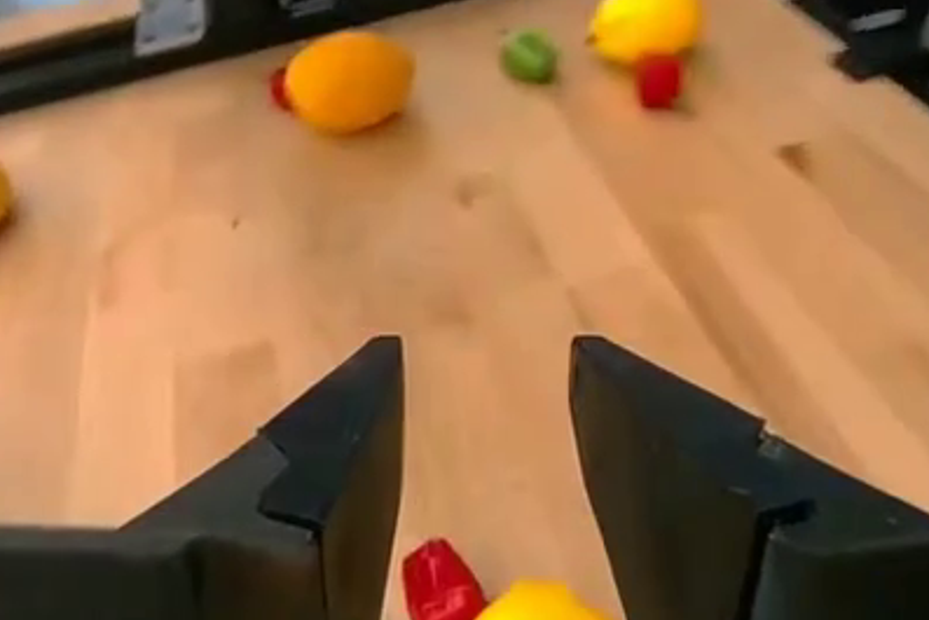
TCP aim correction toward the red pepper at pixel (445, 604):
Left 0.3cm and down 13.3cm.
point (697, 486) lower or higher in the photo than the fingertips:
Lower.
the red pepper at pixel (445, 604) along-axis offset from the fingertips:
9.2cm.
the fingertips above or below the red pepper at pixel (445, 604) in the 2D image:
Above.
